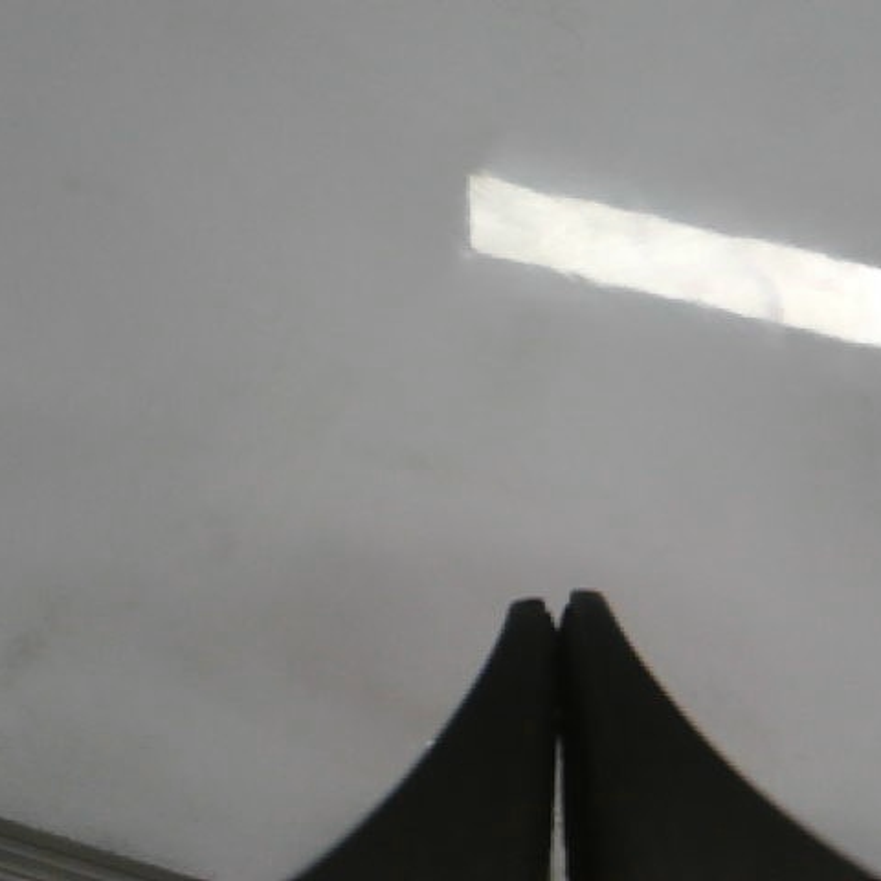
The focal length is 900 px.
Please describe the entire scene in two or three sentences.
A smooth, greyish-white surface with faint smudges fills most of the view, and a bright white strip, apparently a reflection of light, slants across its upper right. Two black gripper fingers extend upward from the bottom edge, with their tips close together. A ridged edge or rail is partly visible in the lower left corner.

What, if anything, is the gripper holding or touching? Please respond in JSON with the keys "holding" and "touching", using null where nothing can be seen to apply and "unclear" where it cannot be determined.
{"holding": null, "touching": "unclear"}

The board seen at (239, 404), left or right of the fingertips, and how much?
Left 2.9 inches.

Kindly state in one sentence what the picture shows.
The picture shows two black gripper fingers in front of a plain, glossy, greyish-white surface that bears a bright streak of light.

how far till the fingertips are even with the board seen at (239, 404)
Approximately 3.9 inches.

